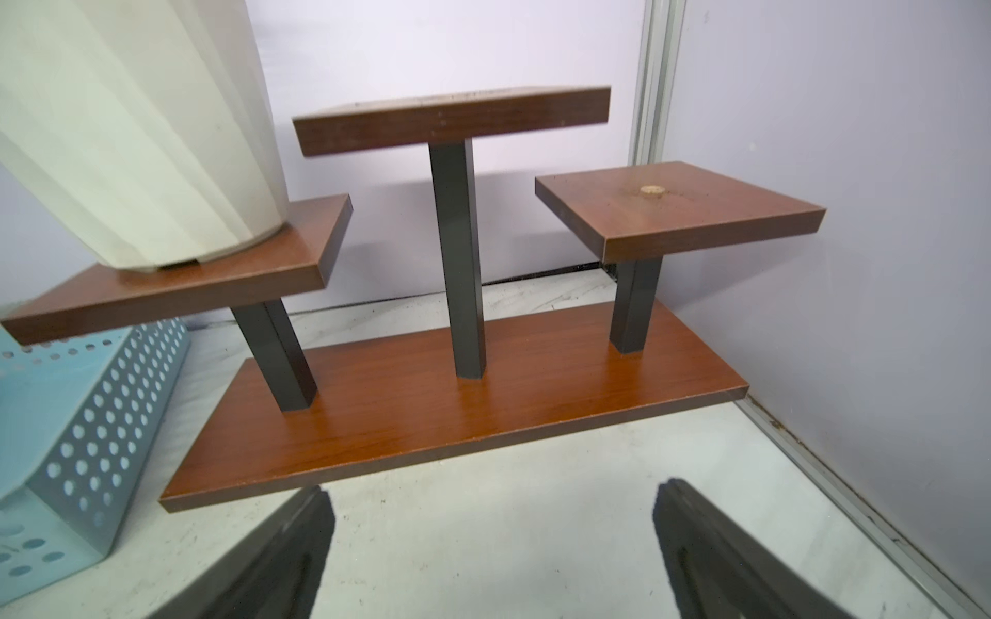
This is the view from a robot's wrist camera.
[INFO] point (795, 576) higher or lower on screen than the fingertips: Lower
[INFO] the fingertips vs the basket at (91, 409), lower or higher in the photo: Lower
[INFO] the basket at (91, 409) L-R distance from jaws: Left 28.2 centimeters
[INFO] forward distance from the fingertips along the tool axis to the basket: 12.2 centimeters
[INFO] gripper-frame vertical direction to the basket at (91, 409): Down
